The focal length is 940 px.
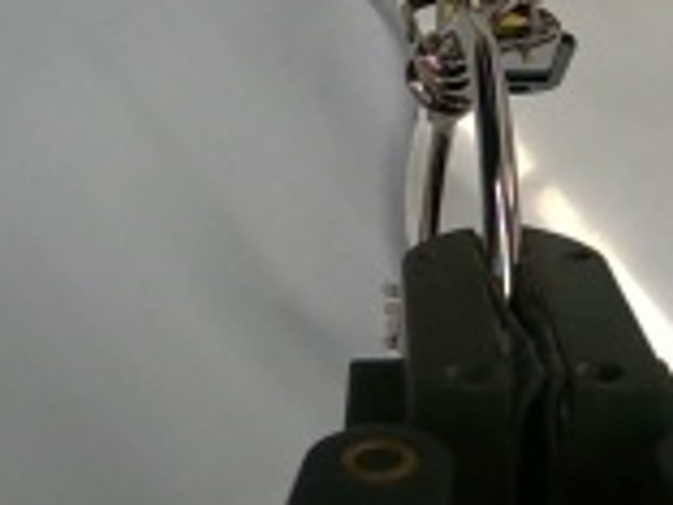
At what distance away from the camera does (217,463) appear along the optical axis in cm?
30.1

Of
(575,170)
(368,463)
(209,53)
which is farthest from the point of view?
(209,53)

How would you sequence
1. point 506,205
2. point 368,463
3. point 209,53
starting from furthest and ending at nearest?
point 209,53, point 506,205, point 368,463

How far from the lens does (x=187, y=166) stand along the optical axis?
1.027ft

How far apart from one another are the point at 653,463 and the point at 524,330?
0.101 ft

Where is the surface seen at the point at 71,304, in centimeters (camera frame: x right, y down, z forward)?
(-8.4, 1.7, 31.0)

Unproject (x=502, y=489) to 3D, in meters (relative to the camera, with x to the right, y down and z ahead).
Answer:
(0.014, 0.020, 0.080)

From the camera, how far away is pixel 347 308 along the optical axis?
30.4cm

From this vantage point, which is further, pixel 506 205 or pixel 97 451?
pixel 97 451

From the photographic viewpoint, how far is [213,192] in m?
0.311

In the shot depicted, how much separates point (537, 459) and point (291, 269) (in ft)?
0.739

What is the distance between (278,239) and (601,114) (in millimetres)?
112

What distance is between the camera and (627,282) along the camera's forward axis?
28.8 cm

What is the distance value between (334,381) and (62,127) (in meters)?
0.122

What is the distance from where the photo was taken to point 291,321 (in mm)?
305

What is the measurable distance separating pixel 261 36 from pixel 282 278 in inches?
3.21

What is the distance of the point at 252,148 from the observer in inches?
12.29

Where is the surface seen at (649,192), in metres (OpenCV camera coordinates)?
(0.100, -0.019, 0.291)

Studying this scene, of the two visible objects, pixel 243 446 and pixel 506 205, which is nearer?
pixel 506 205

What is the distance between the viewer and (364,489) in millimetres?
69

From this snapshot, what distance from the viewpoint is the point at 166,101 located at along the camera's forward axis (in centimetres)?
31.6

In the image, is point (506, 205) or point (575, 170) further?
point (575, 170)

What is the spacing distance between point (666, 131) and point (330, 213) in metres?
0.112
